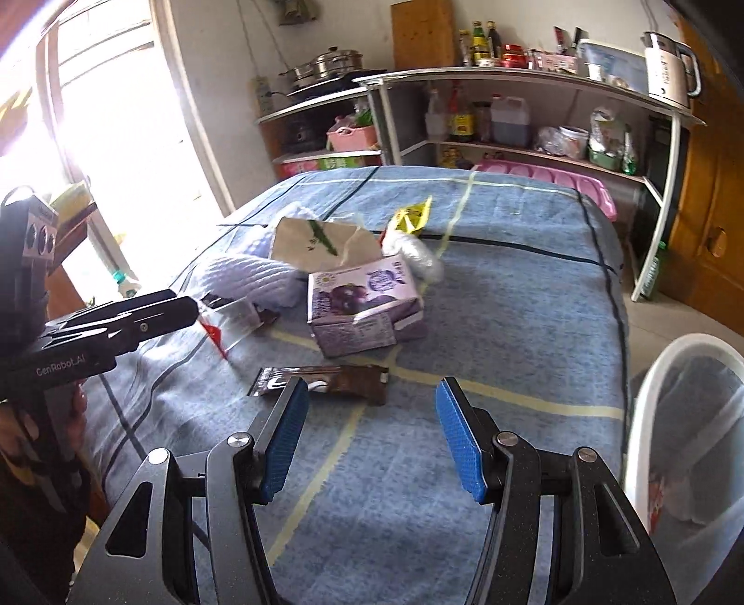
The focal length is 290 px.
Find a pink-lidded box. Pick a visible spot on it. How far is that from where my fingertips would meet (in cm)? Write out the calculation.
Where the fingertips would meet: pixel (372, 391), depth ~ 12.9 cm
Pink-lidded box: pixel (370, 305), depth ~ 17.5 cm
Ahead = object depth - fingertip depth = 17.5 - 12.9 = 4.6 cm
Right of the fingertips ~ -0.1 cm
Down from the fingertips ~ -4.1 cm
Total distance = sqrt(ahead**2 + right**2 + down**2) = sqrt(4.6**2 + (-0.1)**2 + (-4.1)**2) = 6.2 cm
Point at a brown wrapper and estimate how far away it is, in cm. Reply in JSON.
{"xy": [365, 381], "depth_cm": 16.8}
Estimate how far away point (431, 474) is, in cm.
12.3
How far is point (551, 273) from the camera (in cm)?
20.2
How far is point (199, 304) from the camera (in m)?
0.280
